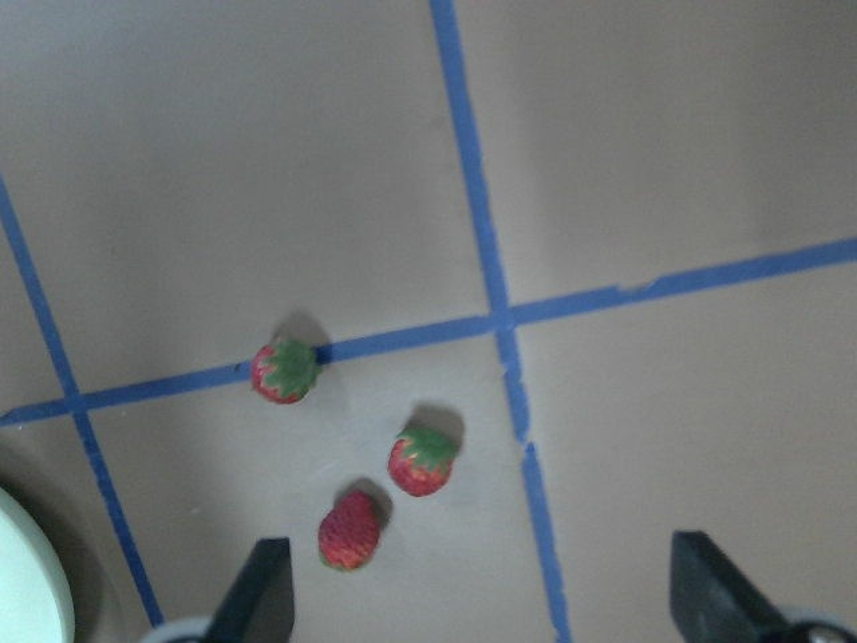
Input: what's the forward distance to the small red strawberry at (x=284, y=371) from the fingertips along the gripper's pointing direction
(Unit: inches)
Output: 5.0
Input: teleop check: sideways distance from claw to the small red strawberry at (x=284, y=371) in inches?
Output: left: 3.2
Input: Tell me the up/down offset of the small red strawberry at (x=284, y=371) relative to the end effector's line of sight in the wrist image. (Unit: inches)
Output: up: 0.9
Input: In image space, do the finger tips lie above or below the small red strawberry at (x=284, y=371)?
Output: below
